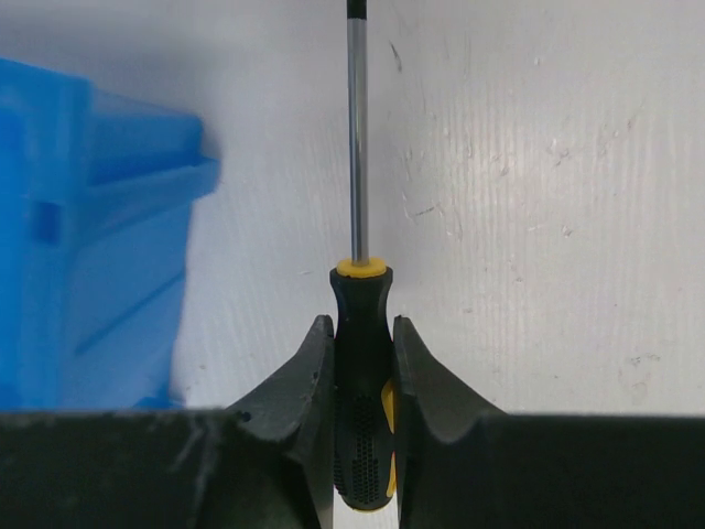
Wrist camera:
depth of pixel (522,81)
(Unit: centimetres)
20.1 centimetres

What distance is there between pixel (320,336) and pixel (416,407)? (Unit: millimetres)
48 millimetres

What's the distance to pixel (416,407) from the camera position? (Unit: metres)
0.076 metres

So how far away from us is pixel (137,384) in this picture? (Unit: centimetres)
21.1 centimetres

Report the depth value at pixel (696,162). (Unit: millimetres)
203 millimetres

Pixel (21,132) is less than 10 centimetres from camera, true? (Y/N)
N

